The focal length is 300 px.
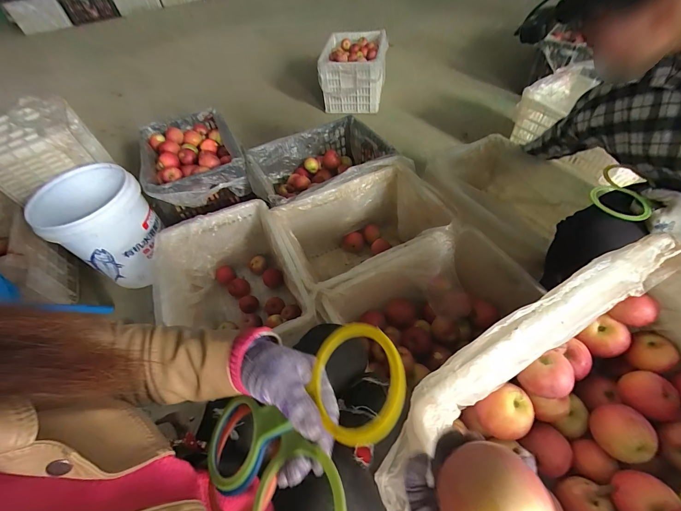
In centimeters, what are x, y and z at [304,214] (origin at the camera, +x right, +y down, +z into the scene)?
(-11.6, -13.1, 95.9)

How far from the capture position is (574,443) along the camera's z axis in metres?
0.480

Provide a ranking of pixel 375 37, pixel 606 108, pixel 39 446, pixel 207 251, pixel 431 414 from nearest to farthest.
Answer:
pixel 39 446, pixel 431 414, pixel 606 108, pixel 207 251, pixel 375 37

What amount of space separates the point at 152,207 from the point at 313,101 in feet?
3.774

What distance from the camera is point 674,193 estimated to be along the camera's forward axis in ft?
1.706

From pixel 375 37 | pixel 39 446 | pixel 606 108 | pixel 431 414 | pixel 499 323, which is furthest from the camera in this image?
pixel 375 37

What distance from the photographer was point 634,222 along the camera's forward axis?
21.43 inches

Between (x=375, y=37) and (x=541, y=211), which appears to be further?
(x=375, y=37)

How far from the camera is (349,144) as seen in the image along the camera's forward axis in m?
1.244

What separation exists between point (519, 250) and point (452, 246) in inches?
7.08

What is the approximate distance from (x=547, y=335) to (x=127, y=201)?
1.159 meters

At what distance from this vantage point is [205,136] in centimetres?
128.1

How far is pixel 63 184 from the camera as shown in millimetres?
1001

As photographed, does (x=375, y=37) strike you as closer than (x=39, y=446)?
No

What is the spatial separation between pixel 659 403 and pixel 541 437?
0.174 metres

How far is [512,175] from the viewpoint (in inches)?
41.52

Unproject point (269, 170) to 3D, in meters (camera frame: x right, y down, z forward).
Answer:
(-0.278, -0.333, 1.188)

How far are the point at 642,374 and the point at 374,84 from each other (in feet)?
4.757

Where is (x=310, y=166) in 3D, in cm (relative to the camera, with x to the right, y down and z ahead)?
(-11.8, -34.3, 116.6)

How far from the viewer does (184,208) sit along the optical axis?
1.123 meters

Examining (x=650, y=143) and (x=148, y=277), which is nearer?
(x=650, y=143)

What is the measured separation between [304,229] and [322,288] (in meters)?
0.323

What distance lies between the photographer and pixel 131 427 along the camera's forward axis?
8.99 inches
